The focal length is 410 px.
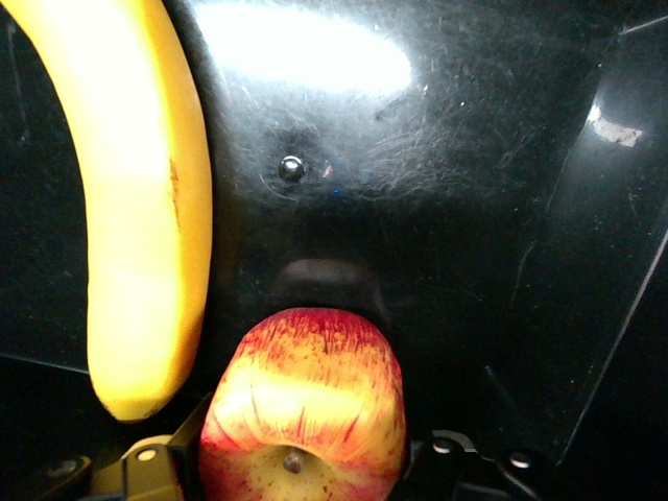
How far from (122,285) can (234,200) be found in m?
0.051

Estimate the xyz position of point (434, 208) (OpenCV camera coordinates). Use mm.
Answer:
(38, -18, 158)

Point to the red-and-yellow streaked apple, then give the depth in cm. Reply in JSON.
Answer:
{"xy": [303, 407], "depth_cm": 10.8}

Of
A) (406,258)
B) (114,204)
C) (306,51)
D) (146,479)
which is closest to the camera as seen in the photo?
(146,479)

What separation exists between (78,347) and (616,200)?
0.233 meters

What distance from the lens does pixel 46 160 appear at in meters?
0.157

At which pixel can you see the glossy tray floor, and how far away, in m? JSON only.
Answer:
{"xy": [470, 209], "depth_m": 0.157}

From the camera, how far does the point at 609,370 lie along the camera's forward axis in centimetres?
17.4

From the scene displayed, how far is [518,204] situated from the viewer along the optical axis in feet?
0.513

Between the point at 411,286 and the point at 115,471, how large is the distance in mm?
117

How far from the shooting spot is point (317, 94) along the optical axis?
0.147 metres

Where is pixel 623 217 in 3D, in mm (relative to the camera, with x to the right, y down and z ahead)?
(112, -15, 157)

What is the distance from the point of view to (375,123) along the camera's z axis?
150mm

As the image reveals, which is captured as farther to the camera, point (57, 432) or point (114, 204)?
point (57, 432)

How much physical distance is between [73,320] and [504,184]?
0.621ft

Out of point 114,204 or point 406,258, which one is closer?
point 114,204

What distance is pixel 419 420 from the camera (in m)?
0.129

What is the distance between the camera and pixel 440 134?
15.0 cm

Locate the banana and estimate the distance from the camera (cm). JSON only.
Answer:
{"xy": [137, 209], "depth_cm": 12.3}

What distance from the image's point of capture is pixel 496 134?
15.0 centimetres
